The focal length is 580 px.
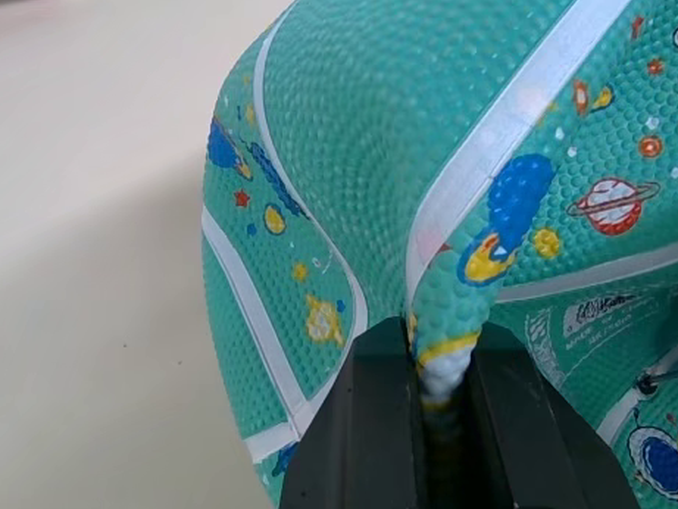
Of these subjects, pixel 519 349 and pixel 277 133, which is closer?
pixel 519 349

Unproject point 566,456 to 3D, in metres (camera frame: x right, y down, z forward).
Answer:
(0.025, 0.022, 0.061)

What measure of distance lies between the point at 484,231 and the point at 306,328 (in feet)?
0.214

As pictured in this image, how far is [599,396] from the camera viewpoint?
0.429ft

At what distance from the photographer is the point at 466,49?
79mm

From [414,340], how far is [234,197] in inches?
3.22

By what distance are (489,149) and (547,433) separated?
35mm

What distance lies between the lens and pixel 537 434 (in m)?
0.062

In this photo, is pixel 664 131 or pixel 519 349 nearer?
pixel 519 349

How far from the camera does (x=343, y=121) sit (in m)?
0.098

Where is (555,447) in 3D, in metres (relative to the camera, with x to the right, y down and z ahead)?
(0.024, 0.021, 0.061)

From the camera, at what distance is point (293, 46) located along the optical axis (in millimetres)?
112

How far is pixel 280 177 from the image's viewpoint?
0.397 feet

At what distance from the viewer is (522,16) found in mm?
77

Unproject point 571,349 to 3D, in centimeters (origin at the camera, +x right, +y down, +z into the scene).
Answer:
(5.3, 2.2, 12.7)

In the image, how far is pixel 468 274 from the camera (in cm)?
7.1

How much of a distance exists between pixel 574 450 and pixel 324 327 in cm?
6.8

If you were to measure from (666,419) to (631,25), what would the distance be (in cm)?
9.3

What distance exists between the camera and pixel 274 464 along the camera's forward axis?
132 mm

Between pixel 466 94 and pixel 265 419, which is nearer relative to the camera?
pixel 466 94

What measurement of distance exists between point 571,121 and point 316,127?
0.147 ft
